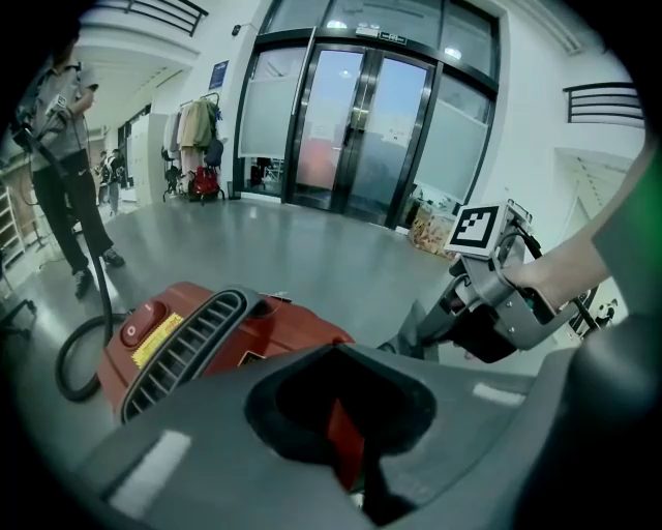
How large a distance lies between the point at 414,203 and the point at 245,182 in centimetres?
255.1

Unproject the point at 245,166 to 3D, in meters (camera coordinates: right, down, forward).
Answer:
(-1.367, -1.549, 1.970)

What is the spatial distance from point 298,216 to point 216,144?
1.353m

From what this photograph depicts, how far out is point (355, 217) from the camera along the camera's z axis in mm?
2097

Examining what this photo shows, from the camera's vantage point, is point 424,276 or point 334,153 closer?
point 424,276

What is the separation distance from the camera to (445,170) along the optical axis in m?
1.566

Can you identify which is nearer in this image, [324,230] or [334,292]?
[334,292]

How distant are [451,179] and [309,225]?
1.924 metres

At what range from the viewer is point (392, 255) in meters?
1.320

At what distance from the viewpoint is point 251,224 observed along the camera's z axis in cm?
130.2

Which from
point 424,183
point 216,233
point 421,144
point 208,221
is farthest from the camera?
point 424,183

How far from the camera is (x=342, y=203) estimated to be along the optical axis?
2022 millimetres

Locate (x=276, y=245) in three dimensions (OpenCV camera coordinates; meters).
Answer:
(-0.408, -0.146, 1.060)

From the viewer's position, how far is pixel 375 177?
5.819 ft

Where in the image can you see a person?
(61, 155)

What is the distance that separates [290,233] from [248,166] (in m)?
1.710

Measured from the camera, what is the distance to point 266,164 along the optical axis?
75.56 inches

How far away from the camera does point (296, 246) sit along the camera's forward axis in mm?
1100
